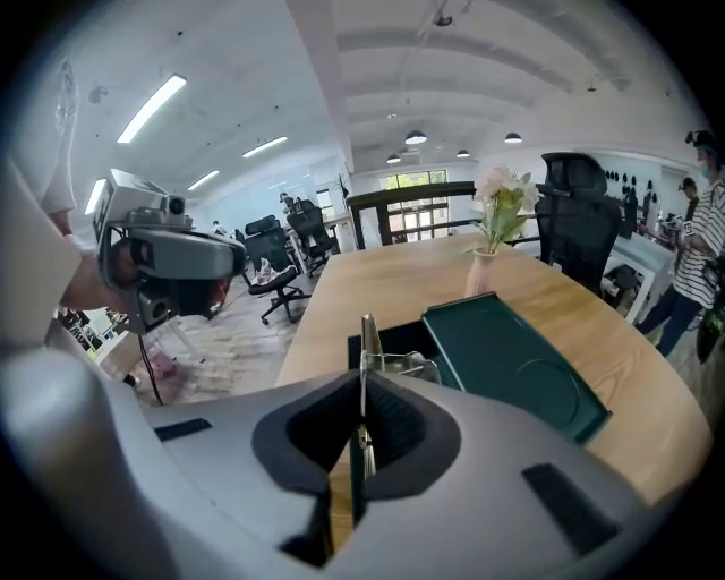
Need depth of the point at (301, 235) from the camera. [feet]
Answer:
7.6 ft.
The point at (261, 233) and the point at (262, 165): which is further from the camera?
Answer:
The point at (262, 165).
How far back from the lens is the point at (236, 147)? [feet]
Answer:
10.5 ft.
